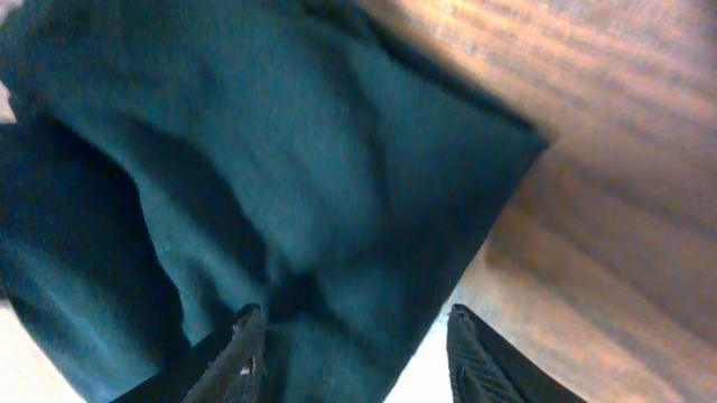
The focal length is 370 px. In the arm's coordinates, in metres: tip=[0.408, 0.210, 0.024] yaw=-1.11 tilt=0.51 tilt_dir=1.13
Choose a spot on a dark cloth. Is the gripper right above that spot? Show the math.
Dark cloth: at (252, 160)
Where the gripper would land: (385, 298)
Error right in the image: about -0.052 m
Error up in the image: about 0.047 m
Image right, in the arm's axes = (cos(yaw), sin(yaw)) = (cos(-1.11), sin(-1.11)) = (0.445, -0.896)
Image up, in the arm's axes = (-sin(yaw), cos(yaw)) = (0.896, 0.445)
Move = error right * image right + error up * image up = -0.052 * (0.445, -0.896) + 0.047 * (0.896, 0.445) = (0.019, 0.068) m
Goal = tip + move = (0.408, 0.210) + (0.019, 0.068) = (0.427, 0.278) m
Distance to move = sqrt(0.019^2 + 0.068^2) = 0.071 m
Lined up (within 0.02 m)? 0.071 >= 0.02, so no
